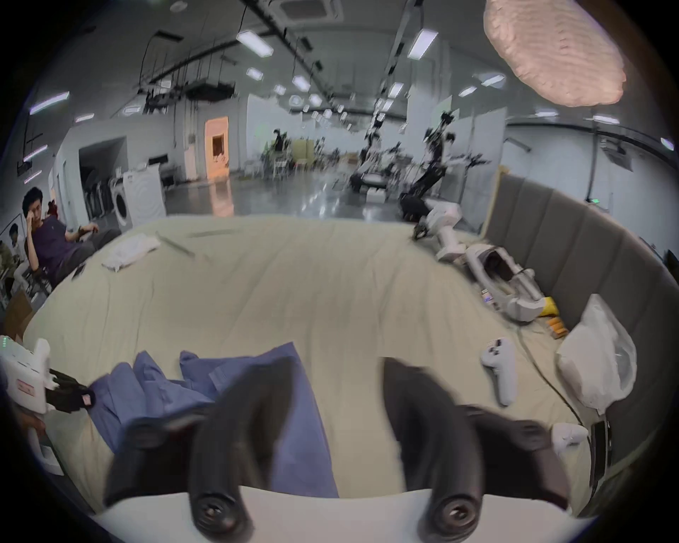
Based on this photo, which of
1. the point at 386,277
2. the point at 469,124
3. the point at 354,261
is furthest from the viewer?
the point at 469,124

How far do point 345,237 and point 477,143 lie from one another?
2.923 meters

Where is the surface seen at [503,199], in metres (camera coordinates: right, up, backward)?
(0.709, 0.311, -0.645)

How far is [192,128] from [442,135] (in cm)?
754.7

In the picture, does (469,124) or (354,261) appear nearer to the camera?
(354,261)

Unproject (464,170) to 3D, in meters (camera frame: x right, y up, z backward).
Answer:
(1.986, 1.611, -2.551)

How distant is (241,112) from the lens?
4.645 m

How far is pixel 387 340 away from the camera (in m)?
0.324

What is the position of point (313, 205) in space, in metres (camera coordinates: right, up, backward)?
(-0.378, 0.961, -2.816)

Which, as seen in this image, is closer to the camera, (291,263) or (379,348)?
(379,348)

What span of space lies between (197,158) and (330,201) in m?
5.972

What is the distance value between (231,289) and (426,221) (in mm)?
659

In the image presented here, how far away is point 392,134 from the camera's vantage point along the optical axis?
5.359 meters

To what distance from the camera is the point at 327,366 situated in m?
0.276

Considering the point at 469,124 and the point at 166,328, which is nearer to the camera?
the point at 166,328

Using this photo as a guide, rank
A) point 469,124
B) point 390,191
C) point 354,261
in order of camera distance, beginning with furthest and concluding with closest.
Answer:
point 390,191, point 469,124, point 354,261

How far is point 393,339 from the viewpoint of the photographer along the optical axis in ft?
1.069

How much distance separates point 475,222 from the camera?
2283mm

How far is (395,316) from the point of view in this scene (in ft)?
1.220

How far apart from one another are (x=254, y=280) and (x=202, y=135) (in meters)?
7.826

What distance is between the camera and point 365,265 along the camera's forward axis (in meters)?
0.525

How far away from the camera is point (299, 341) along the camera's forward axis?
12.17 inches

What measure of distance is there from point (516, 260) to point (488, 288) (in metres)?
0.350
